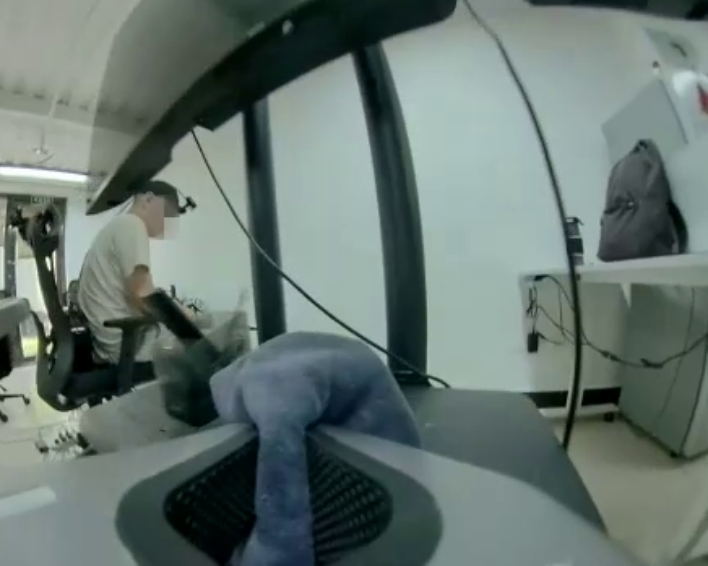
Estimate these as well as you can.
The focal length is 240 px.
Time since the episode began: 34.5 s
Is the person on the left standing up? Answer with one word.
No
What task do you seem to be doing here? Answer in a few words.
Handling a soft blue-grey fabric item
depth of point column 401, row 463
0.067 m
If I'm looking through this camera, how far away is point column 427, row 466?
0.065 m
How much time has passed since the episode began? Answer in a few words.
34.5 seconds
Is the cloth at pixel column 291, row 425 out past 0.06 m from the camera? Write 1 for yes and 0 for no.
1
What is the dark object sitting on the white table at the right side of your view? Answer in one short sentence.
It is a dark backpack.
